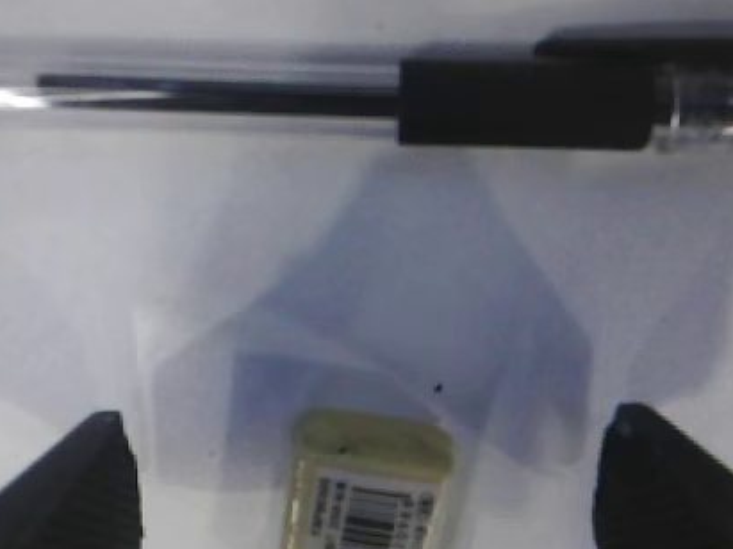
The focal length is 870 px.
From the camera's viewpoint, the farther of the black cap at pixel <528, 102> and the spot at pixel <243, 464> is the spot at pixel <243, 464>.
